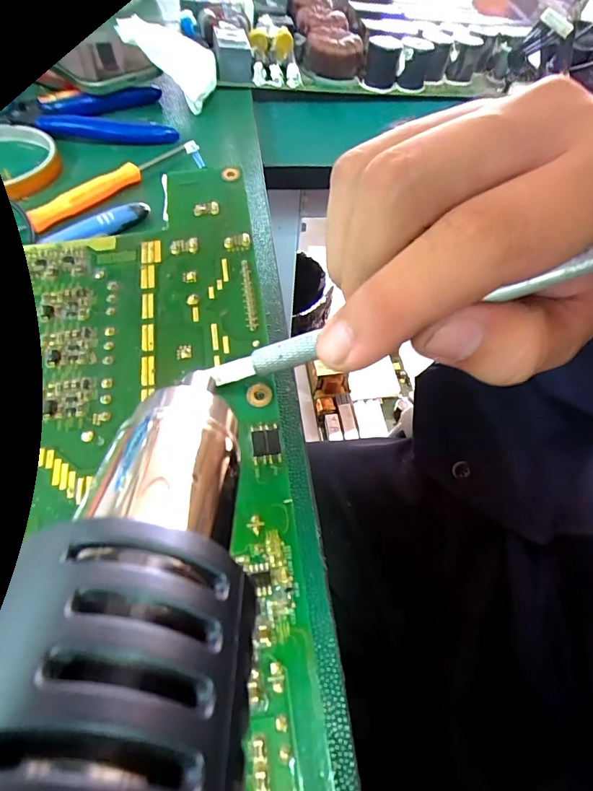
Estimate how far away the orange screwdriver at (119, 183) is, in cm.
27.4
